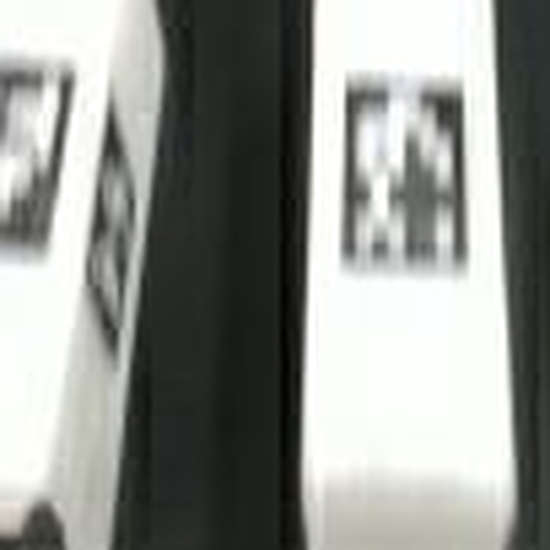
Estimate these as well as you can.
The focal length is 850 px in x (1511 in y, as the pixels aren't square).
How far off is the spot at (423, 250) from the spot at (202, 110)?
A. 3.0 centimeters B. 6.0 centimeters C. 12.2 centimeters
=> B
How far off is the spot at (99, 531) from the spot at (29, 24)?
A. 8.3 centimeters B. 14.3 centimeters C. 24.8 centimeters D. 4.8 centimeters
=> D
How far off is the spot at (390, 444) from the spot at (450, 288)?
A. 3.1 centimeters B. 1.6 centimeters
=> B
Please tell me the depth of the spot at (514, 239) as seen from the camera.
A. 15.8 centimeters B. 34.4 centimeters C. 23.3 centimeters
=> A
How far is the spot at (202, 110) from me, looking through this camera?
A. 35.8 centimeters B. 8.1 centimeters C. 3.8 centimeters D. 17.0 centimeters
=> D
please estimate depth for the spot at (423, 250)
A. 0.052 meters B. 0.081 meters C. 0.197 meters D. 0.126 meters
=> D
